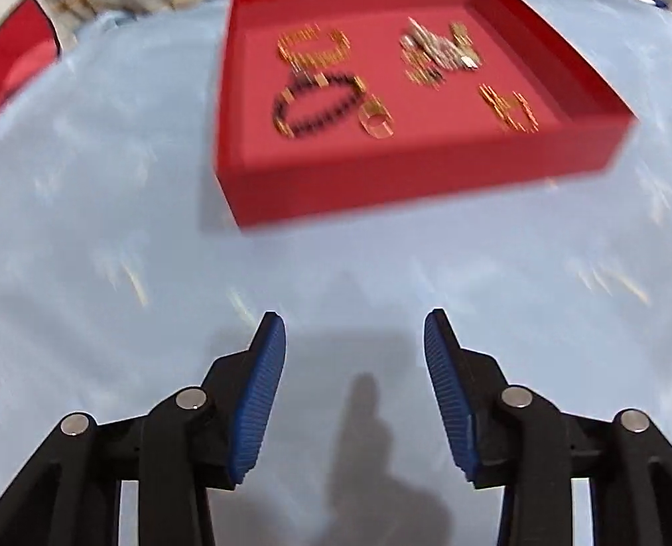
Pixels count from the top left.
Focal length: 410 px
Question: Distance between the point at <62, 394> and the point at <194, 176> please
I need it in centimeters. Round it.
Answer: approx. 15 centimeters

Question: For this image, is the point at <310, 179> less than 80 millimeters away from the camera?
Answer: no

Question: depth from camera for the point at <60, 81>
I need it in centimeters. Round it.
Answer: approx. 32 centimeters

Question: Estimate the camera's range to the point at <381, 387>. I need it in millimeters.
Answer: approx. 165 millimeters

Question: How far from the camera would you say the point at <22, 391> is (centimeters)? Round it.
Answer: approx. 16 centimeters

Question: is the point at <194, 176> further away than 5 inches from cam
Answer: yes

